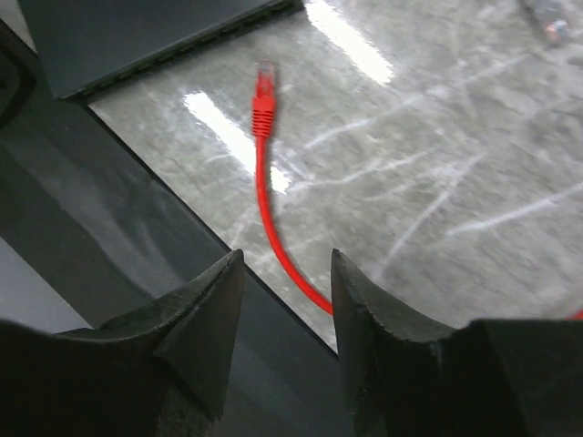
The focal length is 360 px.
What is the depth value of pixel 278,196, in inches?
9
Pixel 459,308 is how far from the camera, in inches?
8
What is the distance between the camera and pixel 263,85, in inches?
8
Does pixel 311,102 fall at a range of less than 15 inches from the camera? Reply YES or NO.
YES
